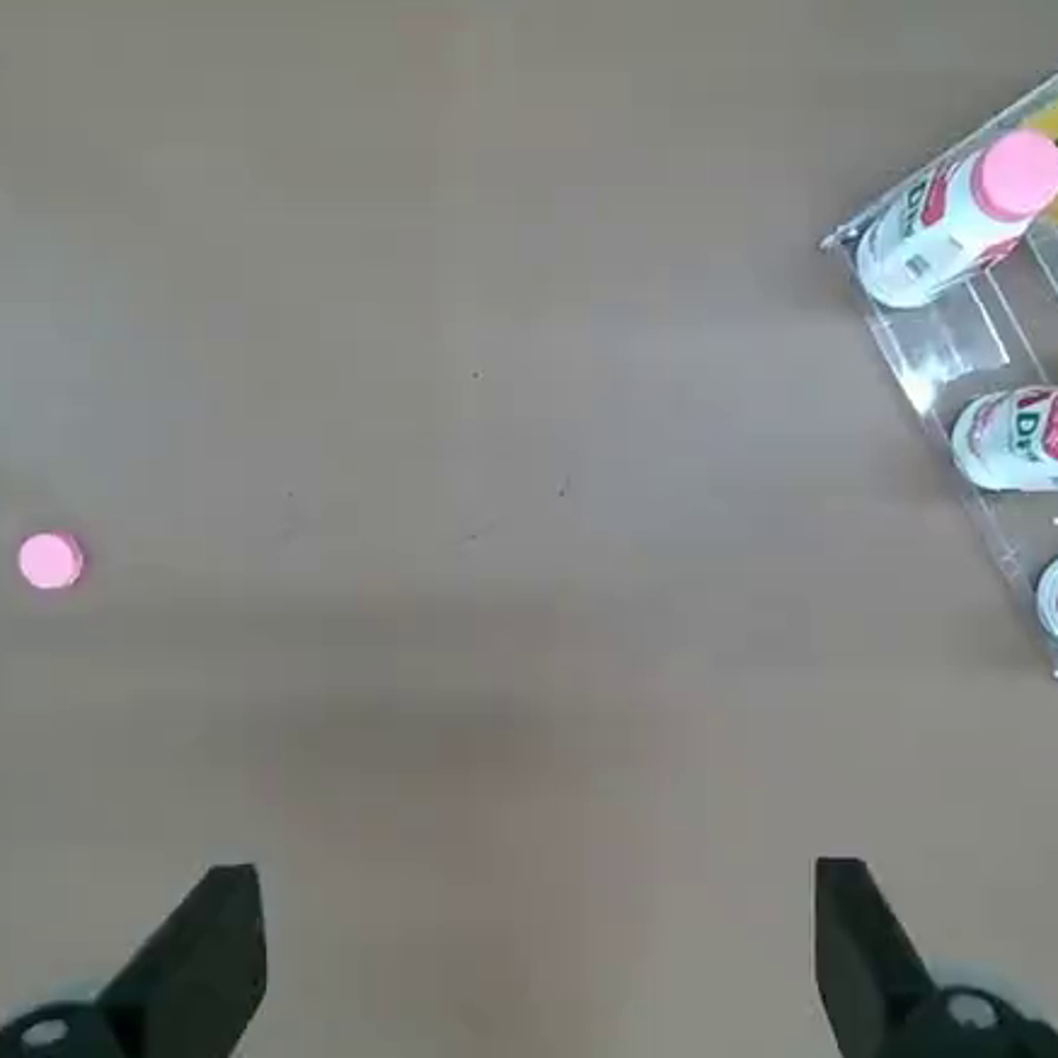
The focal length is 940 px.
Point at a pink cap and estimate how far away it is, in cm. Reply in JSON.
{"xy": [1018, 177], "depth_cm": 44.1}
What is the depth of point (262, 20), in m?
0.633
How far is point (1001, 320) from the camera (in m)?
0.636
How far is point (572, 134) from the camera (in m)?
0.635
